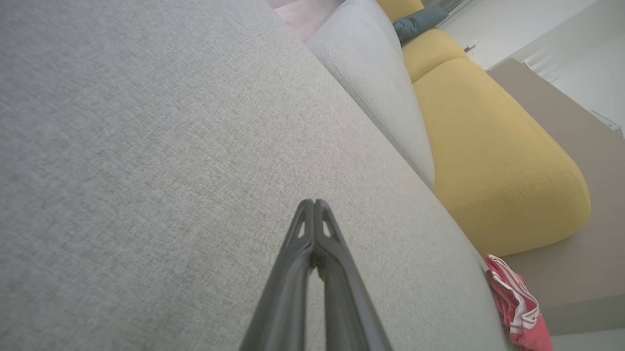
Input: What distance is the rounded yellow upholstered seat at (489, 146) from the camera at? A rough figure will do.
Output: Approximately 77 centimeters.
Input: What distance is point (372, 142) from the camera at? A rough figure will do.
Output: Approximately 37 centimeters.
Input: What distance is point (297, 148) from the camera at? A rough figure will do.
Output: Approximately 22 centimeters.
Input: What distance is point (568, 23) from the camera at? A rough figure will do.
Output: Approximately 132 centimeters.
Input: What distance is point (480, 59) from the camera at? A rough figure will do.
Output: Approximately 173 centimeters.
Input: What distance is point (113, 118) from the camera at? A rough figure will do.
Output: Approximately 13 centimeters.
